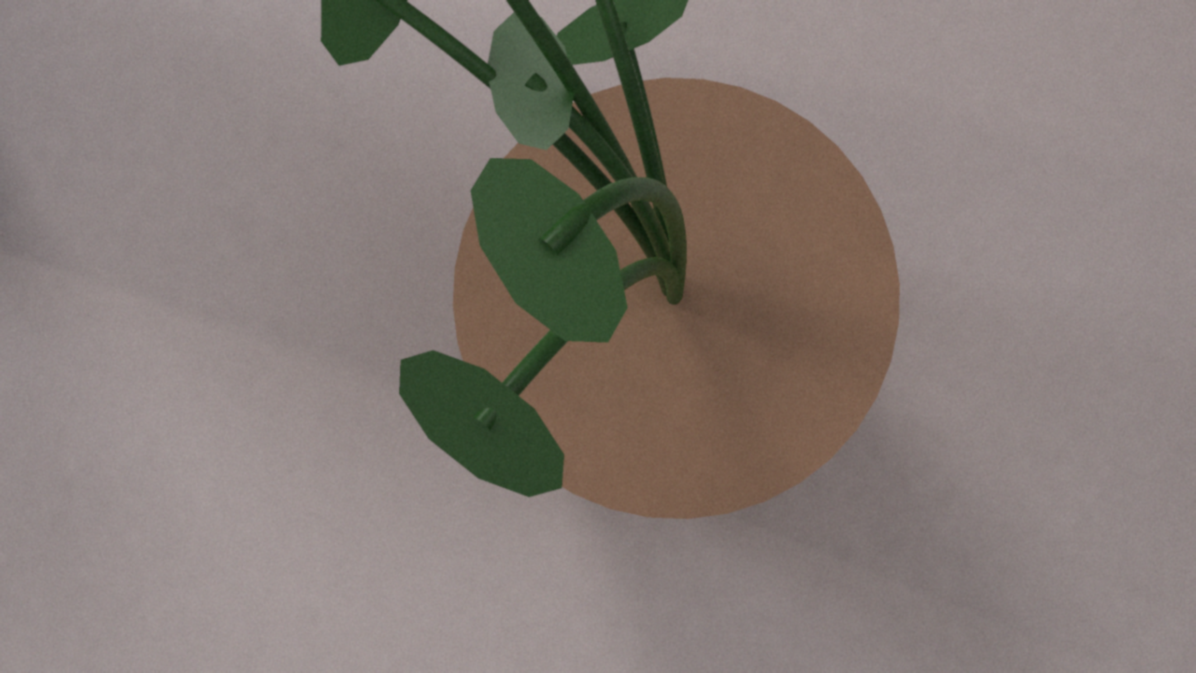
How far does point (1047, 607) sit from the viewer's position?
0.627 meters

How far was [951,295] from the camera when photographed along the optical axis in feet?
2.104

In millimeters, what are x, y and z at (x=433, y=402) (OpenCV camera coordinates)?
(-30, 12, 363)

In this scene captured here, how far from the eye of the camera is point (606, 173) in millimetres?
538

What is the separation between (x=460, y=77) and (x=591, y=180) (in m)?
0.206

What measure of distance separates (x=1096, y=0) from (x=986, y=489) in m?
0.165

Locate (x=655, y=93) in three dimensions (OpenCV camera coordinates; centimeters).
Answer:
(1.6, -6.6, 54.1)

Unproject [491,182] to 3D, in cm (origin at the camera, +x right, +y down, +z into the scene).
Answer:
(-1.7, -2.4, 31.6)

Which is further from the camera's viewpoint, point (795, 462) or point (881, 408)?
point (881, 408)

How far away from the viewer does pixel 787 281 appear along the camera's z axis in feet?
1.750

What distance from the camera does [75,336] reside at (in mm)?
642

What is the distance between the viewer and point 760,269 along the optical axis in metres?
0.534

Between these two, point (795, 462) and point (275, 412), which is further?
point (275, 412)

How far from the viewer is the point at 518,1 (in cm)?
41.2

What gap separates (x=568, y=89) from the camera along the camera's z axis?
43.0 centimetres

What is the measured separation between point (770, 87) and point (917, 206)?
0.061m

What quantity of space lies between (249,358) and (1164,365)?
293mm

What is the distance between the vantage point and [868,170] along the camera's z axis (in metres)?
0.647

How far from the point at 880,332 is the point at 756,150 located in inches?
2.33

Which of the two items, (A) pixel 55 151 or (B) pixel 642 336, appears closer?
(B) pixel 642 336
